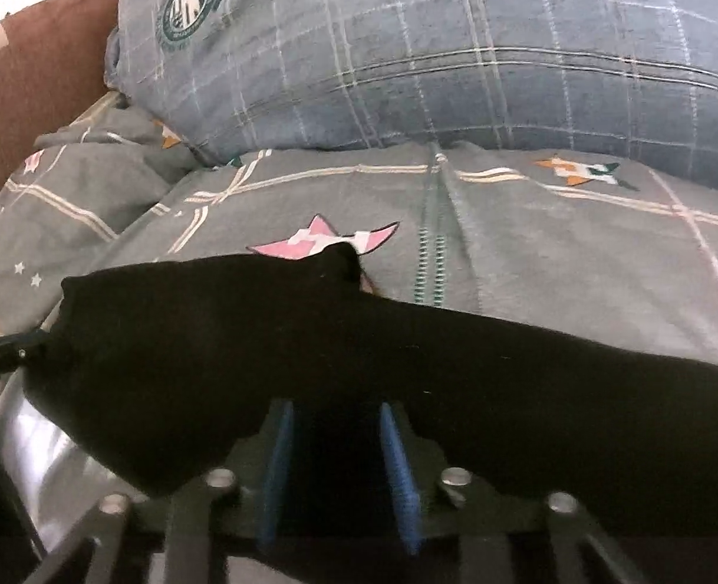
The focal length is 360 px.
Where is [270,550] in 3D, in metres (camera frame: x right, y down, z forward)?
(-0.017, 0.053, 0.059)

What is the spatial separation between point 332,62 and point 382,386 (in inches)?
14.86

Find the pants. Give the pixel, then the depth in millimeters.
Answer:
(266, 334), 160 millimeters

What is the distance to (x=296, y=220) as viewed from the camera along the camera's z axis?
0.278 meters

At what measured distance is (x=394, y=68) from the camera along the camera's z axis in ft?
1.119

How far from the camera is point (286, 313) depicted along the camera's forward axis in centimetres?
16.4

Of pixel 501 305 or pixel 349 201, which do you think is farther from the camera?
pixel 349 201

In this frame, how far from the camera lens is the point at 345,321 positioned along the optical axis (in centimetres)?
15.3

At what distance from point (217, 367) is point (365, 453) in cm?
8.0

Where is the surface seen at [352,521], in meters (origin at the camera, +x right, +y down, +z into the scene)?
(-0.001, 0.074, 0.102)

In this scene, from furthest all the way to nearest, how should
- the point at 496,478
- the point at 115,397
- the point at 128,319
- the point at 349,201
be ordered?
the point at 349,201 > the point at 128,319 > the point at 115,397 > the point at 496,478

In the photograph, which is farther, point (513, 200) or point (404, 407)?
point (513, 200)

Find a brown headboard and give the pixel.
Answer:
(1,104)

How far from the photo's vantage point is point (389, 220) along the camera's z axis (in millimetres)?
245

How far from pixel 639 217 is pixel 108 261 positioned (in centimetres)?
50.2

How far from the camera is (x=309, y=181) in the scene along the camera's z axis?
0.332m

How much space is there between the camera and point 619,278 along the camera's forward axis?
16.1 centimetres

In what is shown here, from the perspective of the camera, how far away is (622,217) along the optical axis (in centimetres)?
19.9

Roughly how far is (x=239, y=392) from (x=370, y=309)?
0.065 metres
